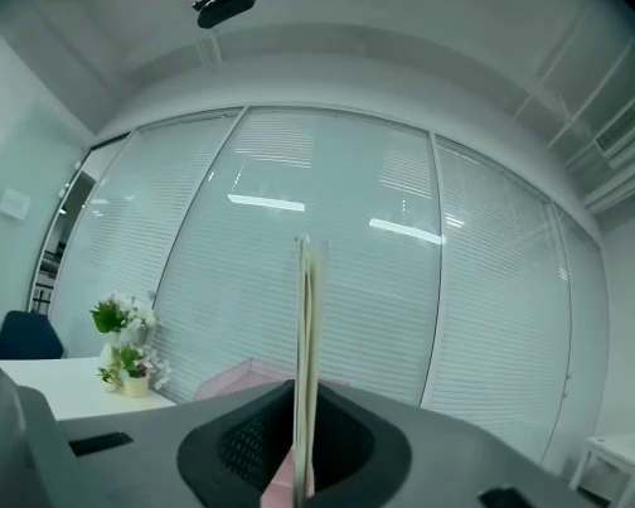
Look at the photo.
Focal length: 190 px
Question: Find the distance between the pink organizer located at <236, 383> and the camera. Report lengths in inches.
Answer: About 15.7 inches.

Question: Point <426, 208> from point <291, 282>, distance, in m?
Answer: About 0.680 metres.

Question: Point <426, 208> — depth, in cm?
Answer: About 80.9 centimetres.

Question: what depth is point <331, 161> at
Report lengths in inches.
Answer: About 35.3 inches.

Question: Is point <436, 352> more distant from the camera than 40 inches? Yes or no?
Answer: No.

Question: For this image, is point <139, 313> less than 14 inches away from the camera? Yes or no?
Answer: No.

